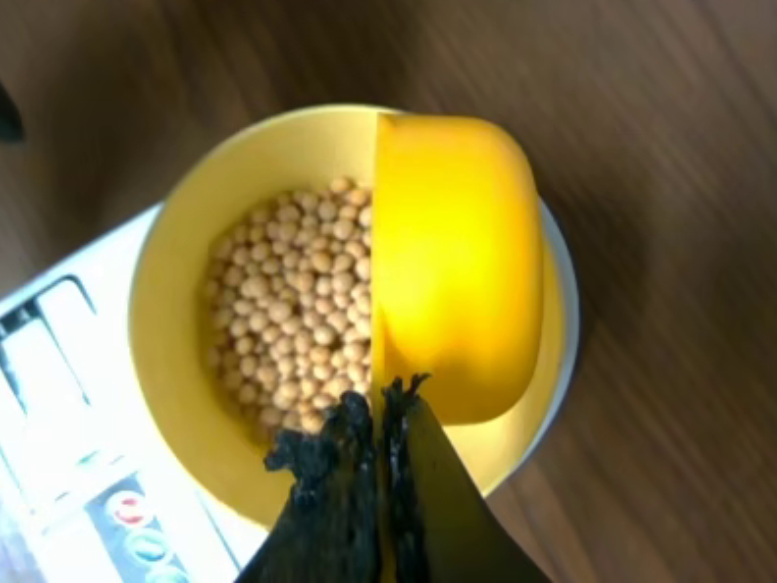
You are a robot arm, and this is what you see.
Operator: Determine if the scale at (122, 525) is positioned left of the end effector.
Robot: yes
Operator: Which of the bright yellow scoop and the bowl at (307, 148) sits nearer to my fingertips? Tell me briefly.
Robot: That would be the bright yellow scoop.
Operator: How much higher or lower than the tool line is the scale, as seen by the wrist camera? Tell me briefly.
Robot: Roughly 4.5 in down.
Operator: What's the remaining forward stroke to the scale? Tell me briefly.
Robot: About 3.3 in.
